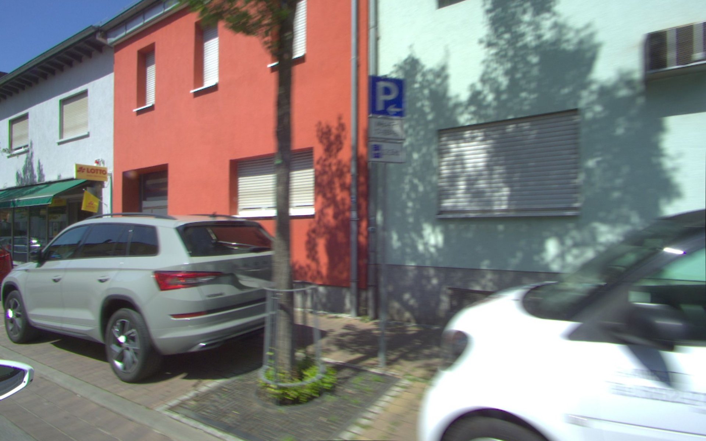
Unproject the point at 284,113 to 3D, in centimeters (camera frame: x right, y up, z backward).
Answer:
(-58, 91, -302)

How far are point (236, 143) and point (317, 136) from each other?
215 cm

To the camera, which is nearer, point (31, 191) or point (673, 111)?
point (673, 111)

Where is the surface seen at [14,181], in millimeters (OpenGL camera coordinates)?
(-13593, 1760, -14488)

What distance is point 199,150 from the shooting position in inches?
331

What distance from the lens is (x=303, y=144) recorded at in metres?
6.68

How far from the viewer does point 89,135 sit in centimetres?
1157

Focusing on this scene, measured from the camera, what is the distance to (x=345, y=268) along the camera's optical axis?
6234 mm

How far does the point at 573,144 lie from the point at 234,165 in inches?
251

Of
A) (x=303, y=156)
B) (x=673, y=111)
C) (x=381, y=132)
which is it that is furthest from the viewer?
(x=303, y=156)

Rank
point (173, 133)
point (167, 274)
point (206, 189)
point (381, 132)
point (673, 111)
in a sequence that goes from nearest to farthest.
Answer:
point (167, 274) → point (381, 132) → point (673, 111) → point (206, 189) → point (173, 133)

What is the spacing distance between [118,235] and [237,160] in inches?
176

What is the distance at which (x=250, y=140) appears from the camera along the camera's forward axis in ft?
24.7

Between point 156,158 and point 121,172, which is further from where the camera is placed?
point 121,172

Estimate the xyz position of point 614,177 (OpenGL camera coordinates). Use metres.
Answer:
(3.14, 0.57, -4.35)

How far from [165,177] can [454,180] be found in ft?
27.1

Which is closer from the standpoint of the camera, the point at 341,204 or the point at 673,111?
the point at 673,111

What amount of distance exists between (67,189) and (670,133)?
14335 mm

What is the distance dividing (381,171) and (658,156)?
139 inches

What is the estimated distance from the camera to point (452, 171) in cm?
541

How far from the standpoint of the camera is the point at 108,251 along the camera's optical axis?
3829 mm

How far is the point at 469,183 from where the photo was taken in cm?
529

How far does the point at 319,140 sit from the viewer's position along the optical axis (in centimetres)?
656
